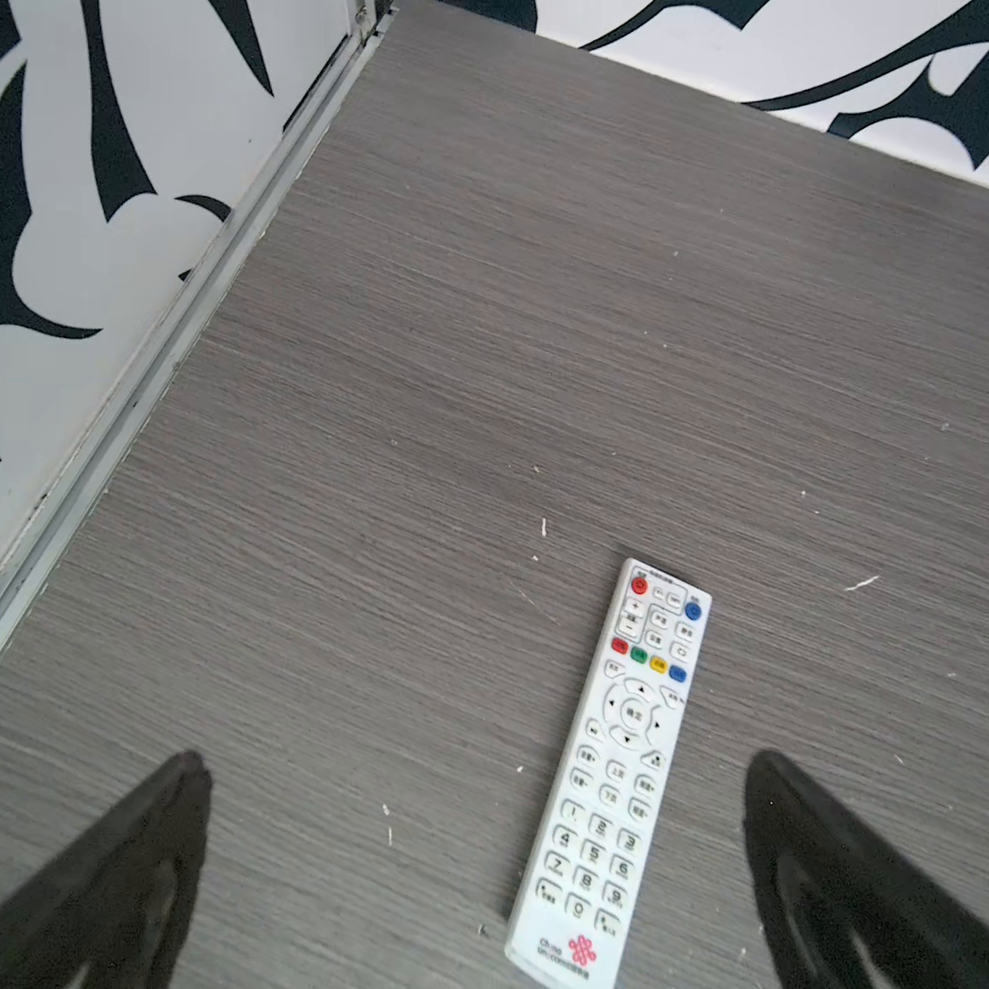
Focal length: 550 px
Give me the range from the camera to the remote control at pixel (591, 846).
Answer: 251 mm
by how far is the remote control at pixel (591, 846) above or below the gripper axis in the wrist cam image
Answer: down by 167 mm
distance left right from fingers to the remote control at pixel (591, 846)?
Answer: right by 56 mm
